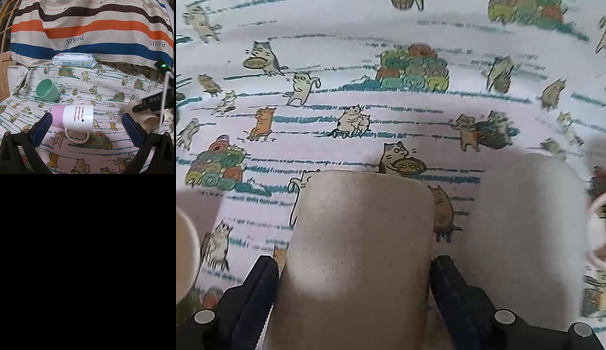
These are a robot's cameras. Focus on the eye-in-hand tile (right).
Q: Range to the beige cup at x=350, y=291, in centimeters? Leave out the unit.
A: 9.8
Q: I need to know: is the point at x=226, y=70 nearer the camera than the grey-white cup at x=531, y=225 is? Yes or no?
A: no
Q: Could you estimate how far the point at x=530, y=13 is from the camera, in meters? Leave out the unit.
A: 0.196
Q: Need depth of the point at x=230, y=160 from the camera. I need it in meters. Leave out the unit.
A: 0.248
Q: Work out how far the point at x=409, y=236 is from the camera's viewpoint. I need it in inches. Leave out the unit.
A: 4.5
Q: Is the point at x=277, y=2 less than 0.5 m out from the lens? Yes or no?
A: yes
